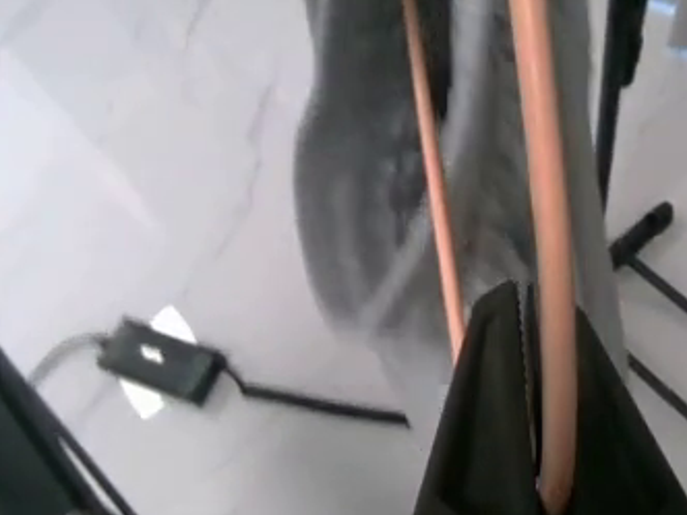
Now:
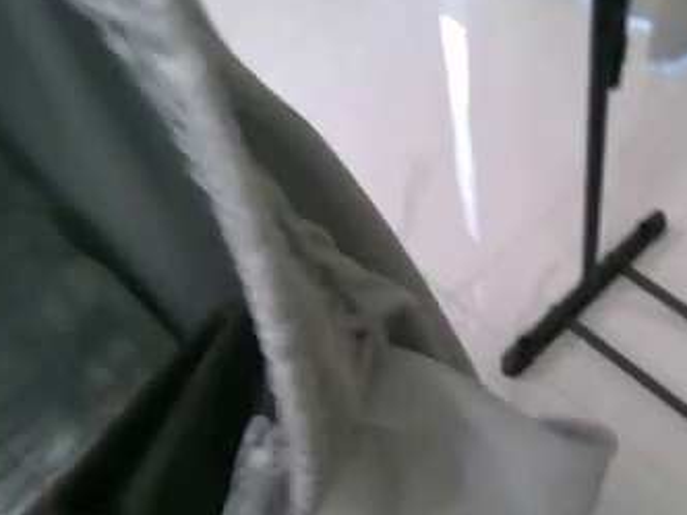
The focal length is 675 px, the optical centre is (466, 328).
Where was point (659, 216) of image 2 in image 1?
[666, 208]
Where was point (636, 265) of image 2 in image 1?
[639, 256]
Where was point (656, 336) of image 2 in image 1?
[655, 326]
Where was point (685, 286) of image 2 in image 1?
out of view
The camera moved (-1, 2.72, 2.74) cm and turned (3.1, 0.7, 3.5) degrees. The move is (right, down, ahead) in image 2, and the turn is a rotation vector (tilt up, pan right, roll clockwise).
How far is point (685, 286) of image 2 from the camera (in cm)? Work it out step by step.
Same point in image 1: out of view, so can't triangulate
Depth by eye: about 118.6 cm
